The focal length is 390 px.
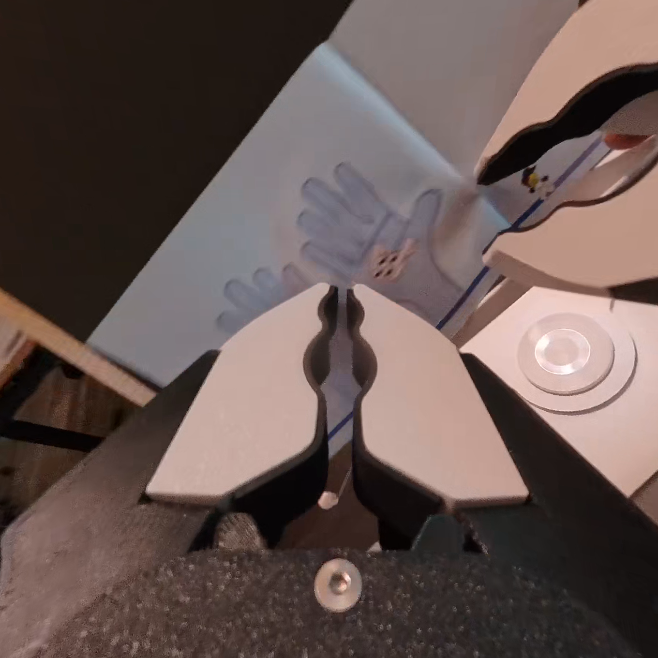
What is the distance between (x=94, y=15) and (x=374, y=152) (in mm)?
95

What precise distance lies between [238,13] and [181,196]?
6.1cm

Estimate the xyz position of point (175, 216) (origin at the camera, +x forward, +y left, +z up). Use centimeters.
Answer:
(13.9, 5.4, 4.0)

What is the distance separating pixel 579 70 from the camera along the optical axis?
0.09 metres

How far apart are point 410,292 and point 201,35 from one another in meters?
0.11

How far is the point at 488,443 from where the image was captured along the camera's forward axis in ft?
0.24

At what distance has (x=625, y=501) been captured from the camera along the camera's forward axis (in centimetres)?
6.3

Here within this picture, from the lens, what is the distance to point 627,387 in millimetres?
250

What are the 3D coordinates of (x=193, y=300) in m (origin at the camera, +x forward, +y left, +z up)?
(0.149, 0.051, 0.011)

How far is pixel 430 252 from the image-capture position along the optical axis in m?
0.15

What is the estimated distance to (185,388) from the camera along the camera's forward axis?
0.279 ft

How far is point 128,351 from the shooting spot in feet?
0.51

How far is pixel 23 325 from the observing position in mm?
148

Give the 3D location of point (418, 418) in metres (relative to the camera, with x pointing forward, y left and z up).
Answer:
(0.077, -0.018, -0.018)

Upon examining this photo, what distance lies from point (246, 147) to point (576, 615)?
0.14m

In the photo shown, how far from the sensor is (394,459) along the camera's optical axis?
0.07 meters

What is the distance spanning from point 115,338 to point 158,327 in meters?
0.02
